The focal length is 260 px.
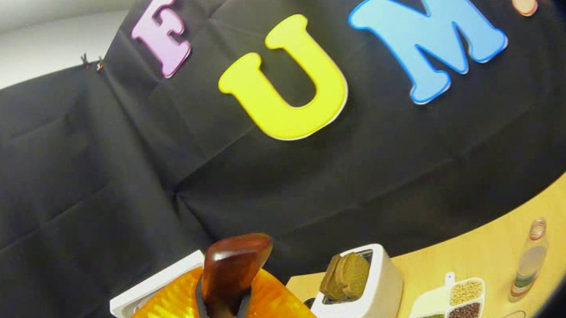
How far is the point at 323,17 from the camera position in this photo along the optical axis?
56.3 centimetres

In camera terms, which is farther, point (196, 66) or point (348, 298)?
point (196, 66)

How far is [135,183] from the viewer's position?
880mm

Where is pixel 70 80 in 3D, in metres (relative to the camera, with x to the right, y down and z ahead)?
(-0.978, -0.440, 0.850)

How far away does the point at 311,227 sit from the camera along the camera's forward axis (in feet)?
2.570

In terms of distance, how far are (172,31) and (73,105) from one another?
622 mm

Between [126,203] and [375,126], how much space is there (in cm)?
92.3

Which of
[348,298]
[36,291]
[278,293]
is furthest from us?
[36,291]

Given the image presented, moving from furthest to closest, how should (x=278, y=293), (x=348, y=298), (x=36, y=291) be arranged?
(x=36, y=291) > (x=348, y=298) > (x=278, y=293)

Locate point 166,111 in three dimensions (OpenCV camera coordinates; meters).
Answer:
(-0.411, -0.199, 0.843)

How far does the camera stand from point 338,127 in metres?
0.663

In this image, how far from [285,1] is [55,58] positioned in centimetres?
220.2

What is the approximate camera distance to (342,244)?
77.0cm

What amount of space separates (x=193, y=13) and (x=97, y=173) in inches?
31.21

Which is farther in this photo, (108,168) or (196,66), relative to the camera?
(108,168)

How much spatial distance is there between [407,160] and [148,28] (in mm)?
965

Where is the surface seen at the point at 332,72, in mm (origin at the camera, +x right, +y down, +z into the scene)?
(135, -243, 611)

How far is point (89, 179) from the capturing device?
0.816 meters

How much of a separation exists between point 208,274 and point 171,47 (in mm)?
861

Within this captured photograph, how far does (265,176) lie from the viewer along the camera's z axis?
0.782 metres

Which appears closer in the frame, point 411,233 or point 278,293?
point 278,293

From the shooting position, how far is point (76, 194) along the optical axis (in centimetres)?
77.1

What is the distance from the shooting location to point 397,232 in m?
0.694
